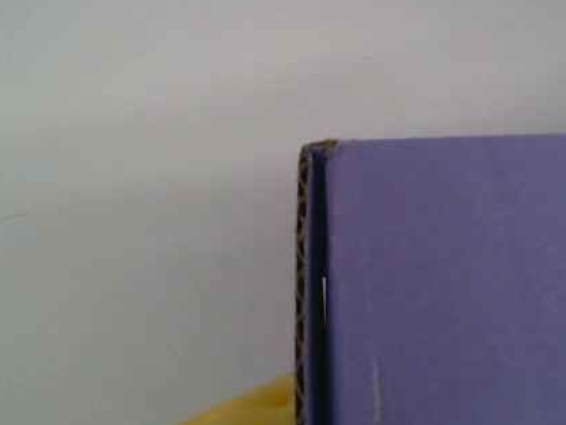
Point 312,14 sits 13.0 inches from the camera.
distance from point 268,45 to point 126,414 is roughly 8.4 inches
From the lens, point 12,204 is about 10.0 inches away.
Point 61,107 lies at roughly 11.3 inches from the camera.
